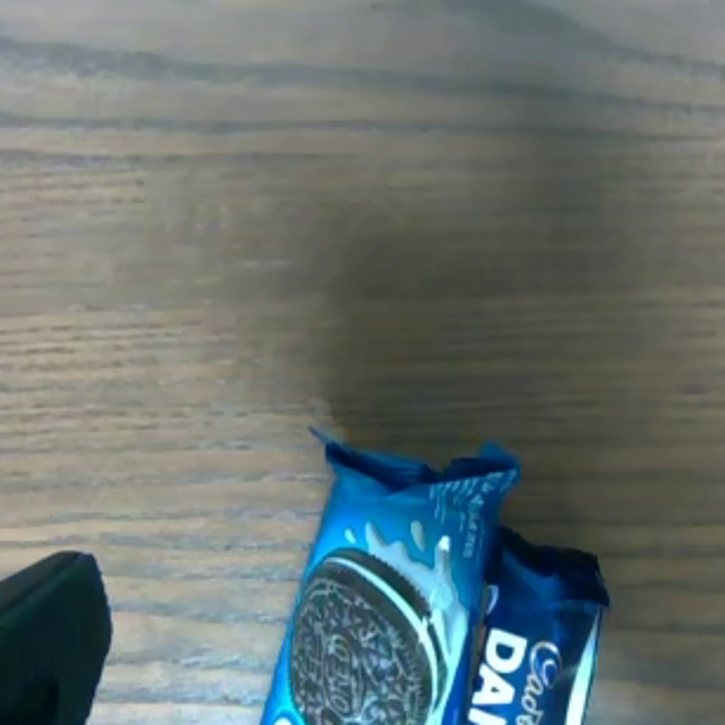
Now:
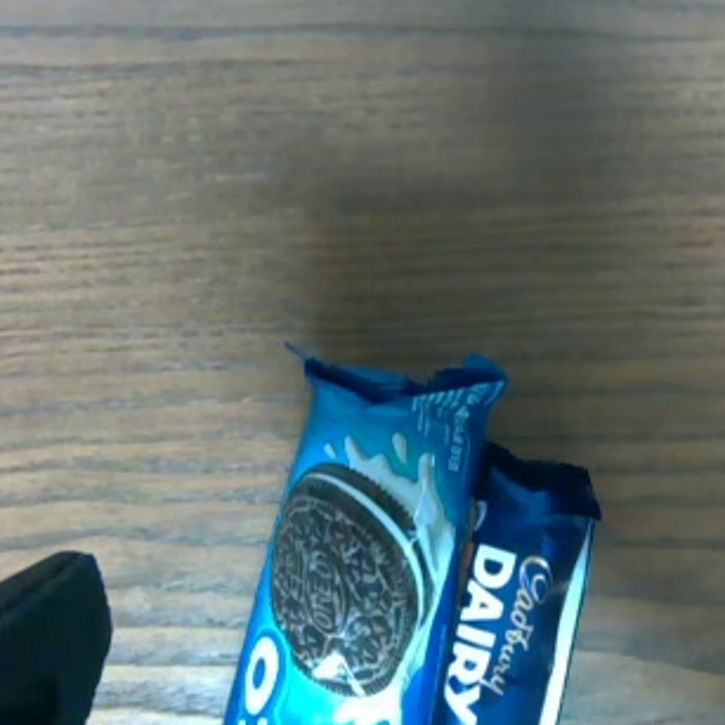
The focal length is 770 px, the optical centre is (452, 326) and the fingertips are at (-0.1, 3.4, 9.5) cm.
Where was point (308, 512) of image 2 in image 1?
[328, 596]
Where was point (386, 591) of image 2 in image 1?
[401, 675]
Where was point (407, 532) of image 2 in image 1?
[422, 617]
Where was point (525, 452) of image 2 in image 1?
[535, 536]
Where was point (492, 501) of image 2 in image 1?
[504, 585]
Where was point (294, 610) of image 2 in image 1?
[312, 693]
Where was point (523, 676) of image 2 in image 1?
out of view
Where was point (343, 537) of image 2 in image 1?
[361, 621]
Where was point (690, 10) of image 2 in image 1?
[695, 112]
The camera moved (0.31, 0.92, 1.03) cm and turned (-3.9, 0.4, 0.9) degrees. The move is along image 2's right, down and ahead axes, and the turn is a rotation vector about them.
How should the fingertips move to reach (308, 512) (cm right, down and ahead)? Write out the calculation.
Match in image 1: (328, 596)
Lens distortion: small
Corrected for the turn = (328, 596) rotated by (3.9, -0.4, -0.9) degrees = (329, 541)
Shift in y = 541 − 512 = 29 px
Pixels from centre = 541 − 326 = 215 px
Depth = (focal length × move down − pixels from centre × move ahead) ÷ shift = (770 × 0.92 − 215 × 1.03) ÷ 29 = (708.4 − 221.45) ÷ 29 = 486.95 ÷ 29 = 16.8 cm
Right of the camera = (x − centre x) × depth ÷ focal length = (308 − 452) × 16.8 ÷ 770 = -3.1 cm
Down from the camera = (y − centre y) × depth ÷ focal length = (512 − 326) × 16.8 ÷ 770 = 4.1 cm
From the fingertips = (right, down, depth) − fingertips = (-3.1, 4.1, 16.8) − (-0.1, 3.4, 9.5) = (-3.0, 0.7, 7.3) cm
Is that point where the fingertips would close? no
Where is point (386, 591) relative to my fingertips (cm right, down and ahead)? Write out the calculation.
Match in image 1: (401, 675)
Lens distortion: small
Corrected for the turn = (401, 675) rotated by (3.9, -0.4, -0.9) degrees = (402, 615)
Shift in y = 615 − 591 = 24 px
Pixels from centre = 615 − 326 = 289 px
Depth = (focal length × move down − pixels from centre × move ahead) ÷ shift = (770 × 0.92 − 289 × 1.03) ÷ 24 = (708.4 − 297.67) ÷ 24 = 410.73 ÷ 24 = 17.1 cm
Right of the camera = (x − centre x) × depth ÷ focal length = (386 − 452) × 17.1 ÷ 770 = -1.5 cm
Down from the camera = (y − centre y) × depth ÷ focal length = (591 − 326) × 17.1 ÷ 770 = 5.9 cm
From the fingertips = (right, down, depth) − fingertips = (-1.5, 5.9, 17.1) − (-0.1, 3.4, 9.5) = (-1.4, 2.5, 7.6) cm
Is that point where the fingertips would close? no
